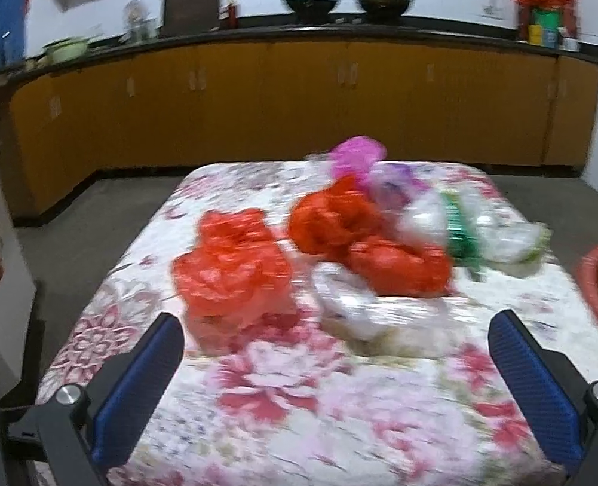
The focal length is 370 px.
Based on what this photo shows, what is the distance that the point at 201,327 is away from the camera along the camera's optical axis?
0.334 metres

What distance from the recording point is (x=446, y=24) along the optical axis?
6.081ft

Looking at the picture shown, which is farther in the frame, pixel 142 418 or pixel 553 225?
pixel 553 225

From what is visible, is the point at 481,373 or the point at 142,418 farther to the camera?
the point at 481,373

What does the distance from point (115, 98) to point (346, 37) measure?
1278 mm

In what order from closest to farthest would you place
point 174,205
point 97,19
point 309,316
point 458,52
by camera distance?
point 309,316, point 174,205, point 458,52, point 97,19

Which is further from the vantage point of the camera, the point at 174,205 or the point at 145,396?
the point at 174,205

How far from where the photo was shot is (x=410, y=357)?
29.1 centimetres

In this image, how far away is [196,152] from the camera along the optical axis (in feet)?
6.190

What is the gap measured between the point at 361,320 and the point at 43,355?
1.095m

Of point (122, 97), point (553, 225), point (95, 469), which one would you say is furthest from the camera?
point (122, 97)

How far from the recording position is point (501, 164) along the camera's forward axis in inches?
72.33

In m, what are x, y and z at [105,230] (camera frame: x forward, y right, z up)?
(1.523, -0.893, 0.042)

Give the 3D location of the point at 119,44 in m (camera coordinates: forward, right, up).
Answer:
(2.003, -1.259, 1.292)

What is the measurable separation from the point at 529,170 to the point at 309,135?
4.359ft

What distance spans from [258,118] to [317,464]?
5.744ft

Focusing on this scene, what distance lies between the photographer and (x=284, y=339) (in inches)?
12.60

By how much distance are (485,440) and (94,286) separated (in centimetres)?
132.6

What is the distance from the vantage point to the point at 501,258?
37.3cm

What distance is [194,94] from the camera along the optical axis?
5.645 feet

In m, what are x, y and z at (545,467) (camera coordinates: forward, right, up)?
(0.192, 0.179, -0.178)

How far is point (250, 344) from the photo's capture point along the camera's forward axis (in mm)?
315

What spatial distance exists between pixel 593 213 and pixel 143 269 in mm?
1982
